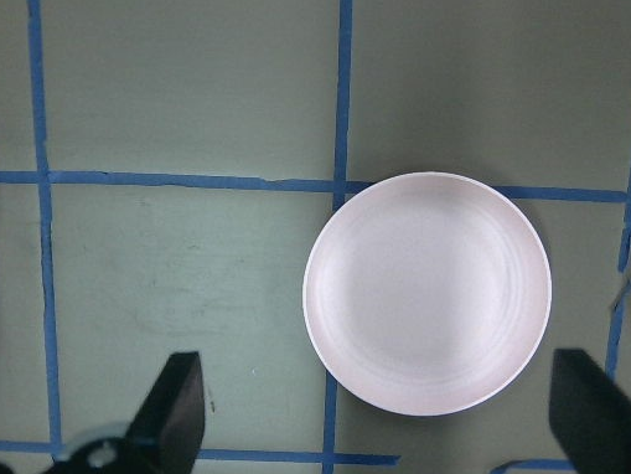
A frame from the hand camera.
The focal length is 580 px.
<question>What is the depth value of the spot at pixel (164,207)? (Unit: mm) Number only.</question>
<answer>478</answer>
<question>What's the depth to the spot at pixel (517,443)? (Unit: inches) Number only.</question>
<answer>20.1</answer>
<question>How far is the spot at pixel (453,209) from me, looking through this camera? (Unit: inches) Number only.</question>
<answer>18.3</answer>
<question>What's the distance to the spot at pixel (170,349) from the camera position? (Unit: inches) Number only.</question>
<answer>19.7</answer>
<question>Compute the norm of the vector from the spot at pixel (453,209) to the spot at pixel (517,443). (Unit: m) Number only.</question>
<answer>0.220</answer>
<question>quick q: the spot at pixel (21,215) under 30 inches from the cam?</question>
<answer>Yes.</answer>
